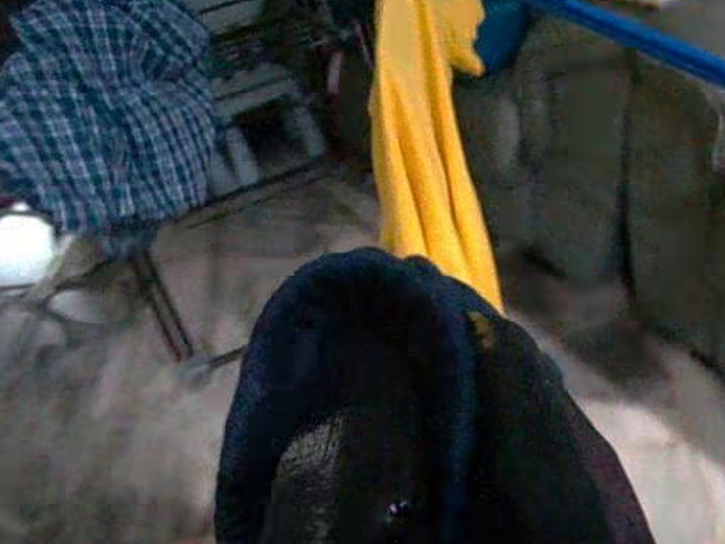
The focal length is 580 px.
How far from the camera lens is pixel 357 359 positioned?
0.08 meters

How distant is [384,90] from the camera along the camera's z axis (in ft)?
1.97

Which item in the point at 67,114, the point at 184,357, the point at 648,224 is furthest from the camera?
the point at 184,357

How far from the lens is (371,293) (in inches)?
3.27

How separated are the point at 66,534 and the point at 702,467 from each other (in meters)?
1.00

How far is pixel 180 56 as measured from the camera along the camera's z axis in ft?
2.19

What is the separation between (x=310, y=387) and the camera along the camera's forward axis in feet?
0.27

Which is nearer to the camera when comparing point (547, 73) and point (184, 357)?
point (547, 73)

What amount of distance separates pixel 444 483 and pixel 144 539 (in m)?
0.99

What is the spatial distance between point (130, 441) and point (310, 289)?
112.2 centimetres

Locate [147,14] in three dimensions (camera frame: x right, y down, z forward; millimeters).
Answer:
(-226, -270, 630)

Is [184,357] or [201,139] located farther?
[184,357]

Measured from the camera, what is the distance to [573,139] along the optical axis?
0.89m

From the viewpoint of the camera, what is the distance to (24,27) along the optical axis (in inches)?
21.73

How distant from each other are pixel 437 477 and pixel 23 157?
2.031 ft

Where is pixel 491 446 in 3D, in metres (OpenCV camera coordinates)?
(0.014, 0.018, 0.060)

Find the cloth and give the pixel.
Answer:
(416, 483)

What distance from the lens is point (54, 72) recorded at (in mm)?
574
